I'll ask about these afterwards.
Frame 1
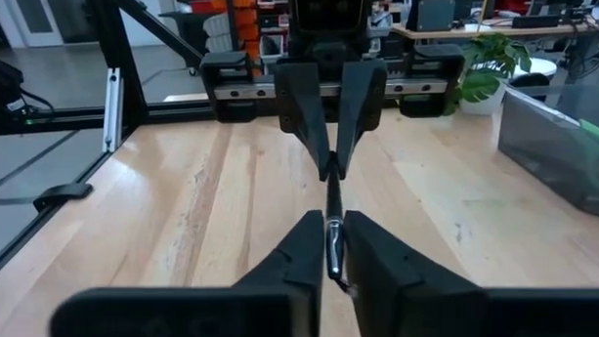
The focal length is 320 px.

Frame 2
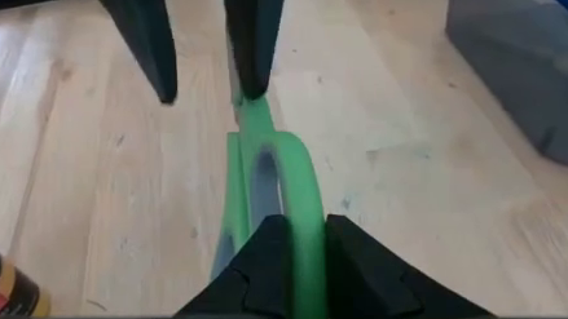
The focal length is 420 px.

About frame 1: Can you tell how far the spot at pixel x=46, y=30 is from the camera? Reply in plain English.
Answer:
381.6cm, roughly.
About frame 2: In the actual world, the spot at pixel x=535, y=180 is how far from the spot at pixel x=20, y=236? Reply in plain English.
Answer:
About 33.3cm.
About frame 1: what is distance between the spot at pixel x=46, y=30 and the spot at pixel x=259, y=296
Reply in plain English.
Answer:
Close to 518.1cm.
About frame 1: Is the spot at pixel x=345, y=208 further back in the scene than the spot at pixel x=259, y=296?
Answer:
yes
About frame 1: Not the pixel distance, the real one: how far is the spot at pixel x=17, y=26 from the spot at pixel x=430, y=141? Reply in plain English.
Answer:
Around 509.5cm, point to point.
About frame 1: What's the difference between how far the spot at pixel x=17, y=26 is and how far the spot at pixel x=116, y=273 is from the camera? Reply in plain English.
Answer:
Roughly 343.2cm.
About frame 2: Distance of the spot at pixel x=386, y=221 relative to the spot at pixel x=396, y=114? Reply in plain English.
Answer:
Looks like 9.4cm.
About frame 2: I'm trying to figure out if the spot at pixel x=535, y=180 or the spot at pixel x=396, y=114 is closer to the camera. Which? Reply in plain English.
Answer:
The spot at pixel x=535, y=180 is nearer.
